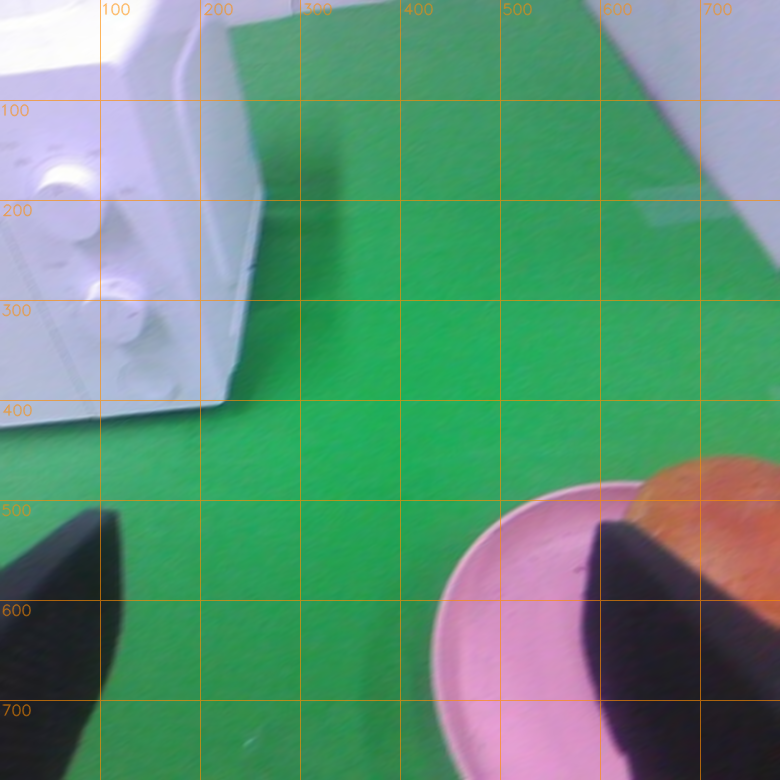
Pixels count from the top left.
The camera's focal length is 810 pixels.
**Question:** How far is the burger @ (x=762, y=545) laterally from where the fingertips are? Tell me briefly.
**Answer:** From here, 14.7 centimeters right.

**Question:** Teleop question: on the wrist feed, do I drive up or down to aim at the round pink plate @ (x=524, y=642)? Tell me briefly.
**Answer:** Looks like down.

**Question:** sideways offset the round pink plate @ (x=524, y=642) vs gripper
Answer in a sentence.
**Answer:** It's 8.3 centimeters right.

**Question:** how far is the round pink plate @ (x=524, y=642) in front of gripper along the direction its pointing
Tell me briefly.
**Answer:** About 21.7 centimeters, forward only.

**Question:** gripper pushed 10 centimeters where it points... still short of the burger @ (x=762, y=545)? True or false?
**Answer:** true

